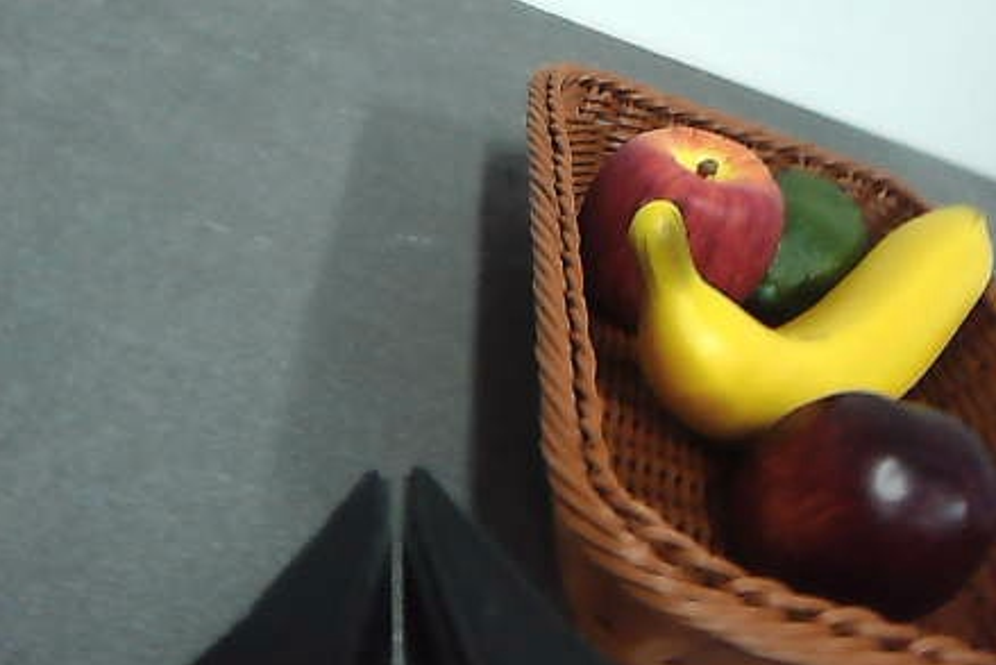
How far forward along the tool axis does the plum sit relative to the gripper's fingertips? No need to be exact. Answer: 12 cm.
quick check: the plum left or right of the tool tip Answer: Right.
In the image seen by the wrist camera, must the arm shift upward or downward to aim at the basket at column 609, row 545? Answer: Down.
how far the banana from gripper fingers
No need to be exact. Answer: 25 cm.
How far forward must the end effector still travel before its fingertips draw level with the basket? No need to be exact. Answer: 8 cm.
Would the jaws have to travel up or down in the wrist-cam image to be aimed directly at the plum? Answer: Down.
The green fruit: left or right of the hand? Answer: Right.
Find the depth of the green fruit. No need to be exact. Answer: 39 cm.
